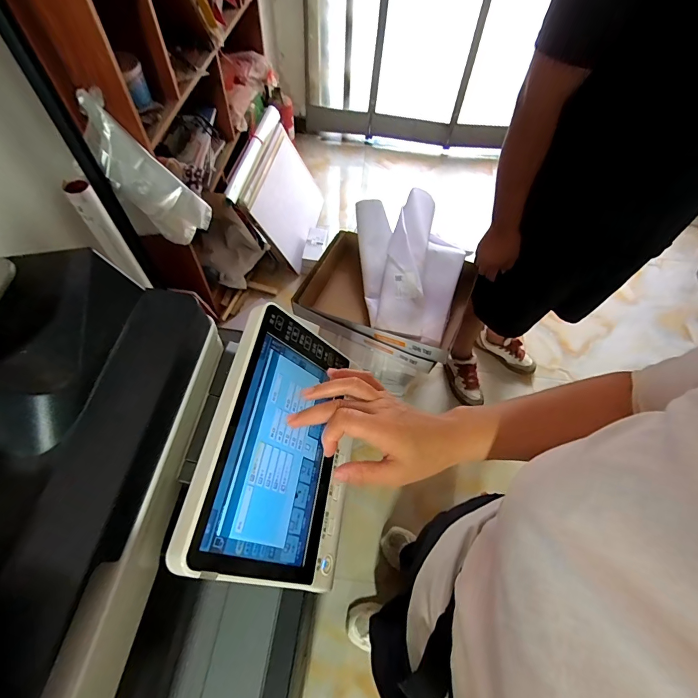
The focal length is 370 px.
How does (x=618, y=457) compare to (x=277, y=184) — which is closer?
(x=618, y=457)

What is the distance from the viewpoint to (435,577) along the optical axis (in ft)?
1.30

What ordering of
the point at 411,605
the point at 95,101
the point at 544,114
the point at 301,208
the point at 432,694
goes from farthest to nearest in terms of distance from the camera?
1. the point at 301,208
2. the point at 95,101
3. the point at 544,114
4. the point at 411,605
5. the point at 432,694

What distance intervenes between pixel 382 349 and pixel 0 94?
104.8cm

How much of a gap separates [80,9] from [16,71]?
0.20 metres

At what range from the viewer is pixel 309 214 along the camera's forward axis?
6.567 feet

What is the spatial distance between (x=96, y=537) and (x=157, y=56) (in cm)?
129.1

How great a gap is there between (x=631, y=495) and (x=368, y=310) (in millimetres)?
938

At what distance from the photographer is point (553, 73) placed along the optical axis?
1.983ft

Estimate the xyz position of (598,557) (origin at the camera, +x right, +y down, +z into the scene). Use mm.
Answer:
(133, 111, 201)

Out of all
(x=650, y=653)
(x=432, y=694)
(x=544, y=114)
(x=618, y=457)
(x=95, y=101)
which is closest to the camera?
(x=650, y=653)

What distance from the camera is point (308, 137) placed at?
2547 millimetres

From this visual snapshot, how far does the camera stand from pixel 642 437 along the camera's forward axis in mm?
222

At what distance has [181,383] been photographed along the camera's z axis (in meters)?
0.38

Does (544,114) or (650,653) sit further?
(544,114)

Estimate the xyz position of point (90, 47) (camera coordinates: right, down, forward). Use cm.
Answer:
(-58.3, -67.8, 84.4)

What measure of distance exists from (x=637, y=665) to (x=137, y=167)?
51.61 inches

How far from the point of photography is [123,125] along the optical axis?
3.228ft

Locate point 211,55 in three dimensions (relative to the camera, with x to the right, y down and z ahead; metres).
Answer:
(-0.510, -1.090, 1.392)

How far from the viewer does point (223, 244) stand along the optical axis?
5.100ft

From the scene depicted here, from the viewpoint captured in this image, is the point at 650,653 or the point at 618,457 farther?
the point at 618,457

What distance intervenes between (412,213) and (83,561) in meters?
1.16

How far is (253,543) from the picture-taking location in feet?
1.05
